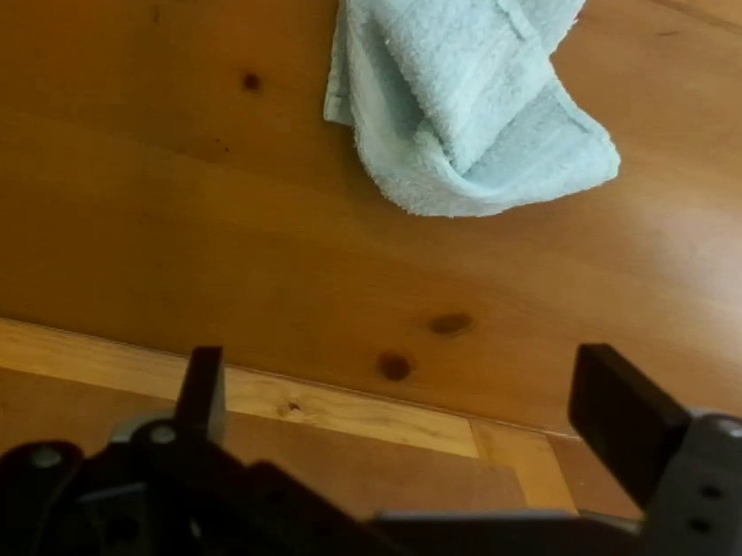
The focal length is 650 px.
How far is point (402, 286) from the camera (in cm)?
45.0
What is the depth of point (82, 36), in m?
0.340
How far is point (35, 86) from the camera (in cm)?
35.4
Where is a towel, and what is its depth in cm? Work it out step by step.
Location: (479, 142)
Endpoints: (327, 89), (564, 89)
Apparent size = 564 - 327 = 237 px
Actual size ≈ 12.6 cm
Distance from the camera = focal length × actual size / apparent size = 650 × 12.6 / 237 = 34.6 cm
